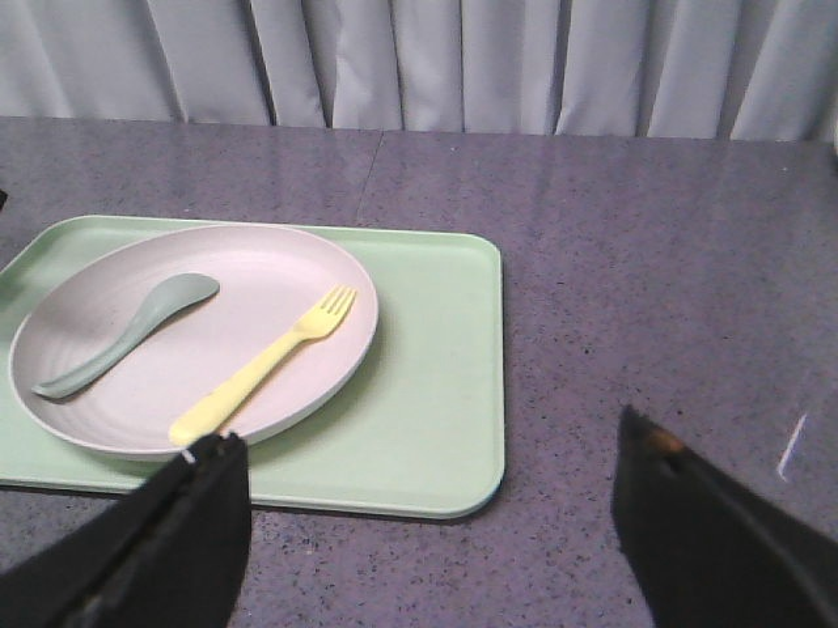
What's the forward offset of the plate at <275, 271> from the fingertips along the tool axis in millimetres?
374 mm.
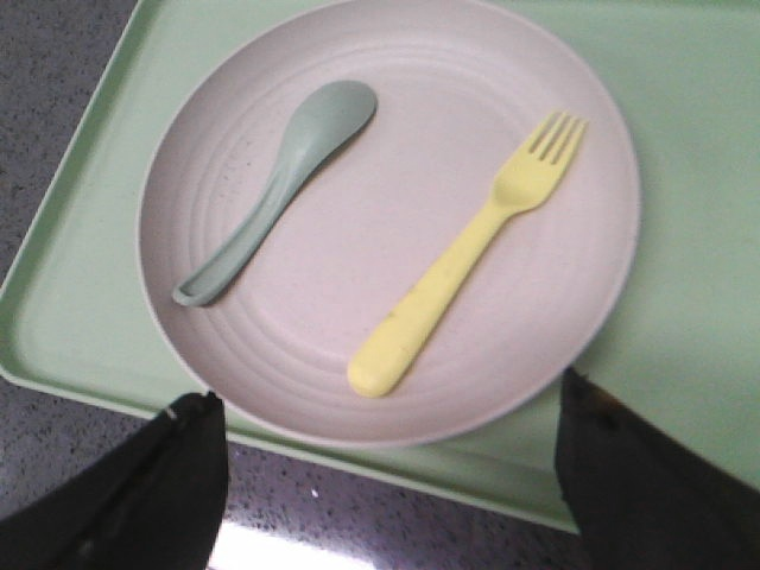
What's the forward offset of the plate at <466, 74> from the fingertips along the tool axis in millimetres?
221 mm.
